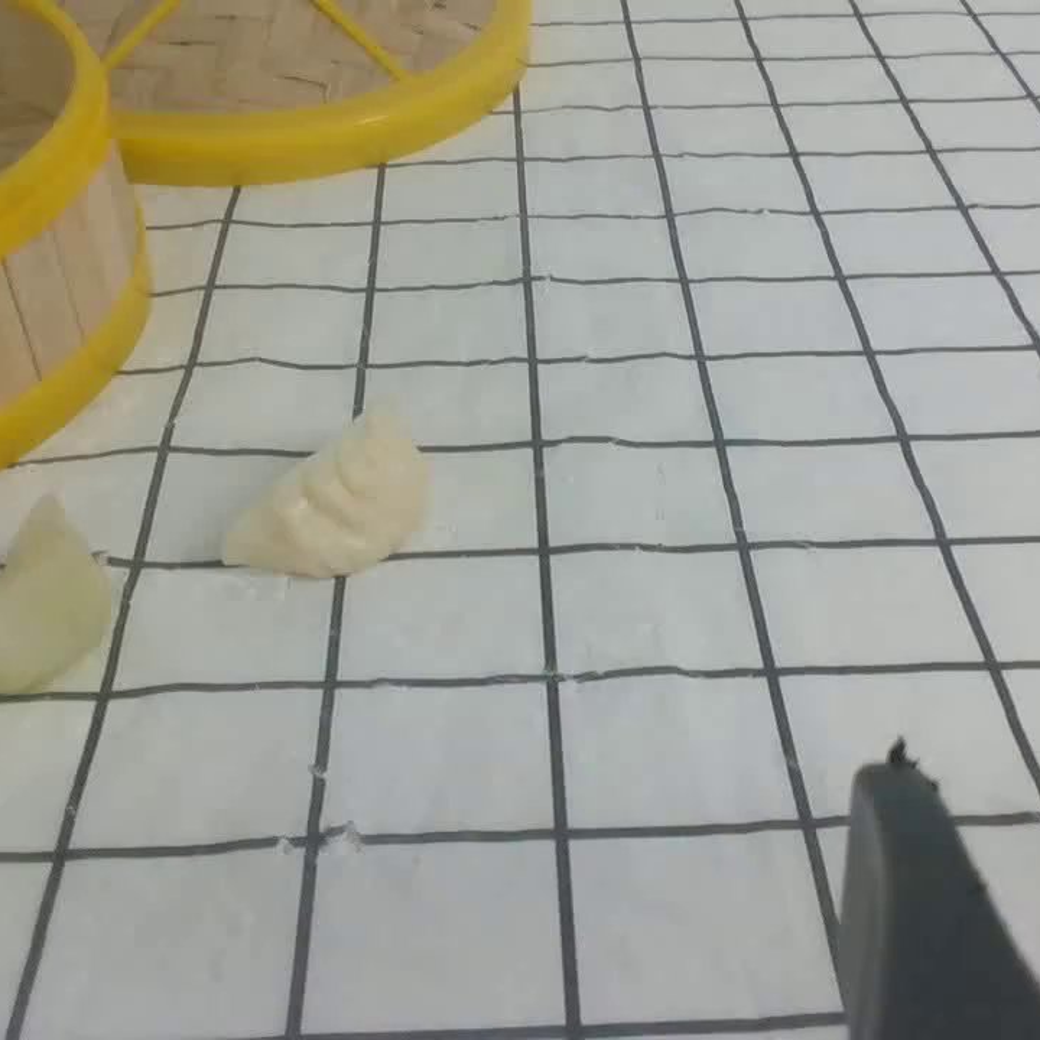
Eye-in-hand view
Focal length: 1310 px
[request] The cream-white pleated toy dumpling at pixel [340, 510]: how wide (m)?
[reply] 0.028 m
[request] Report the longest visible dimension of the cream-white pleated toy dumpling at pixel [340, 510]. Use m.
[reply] 0.045 m
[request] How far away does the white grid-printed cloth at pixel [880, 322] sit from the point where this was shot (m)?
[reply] 0.367 m
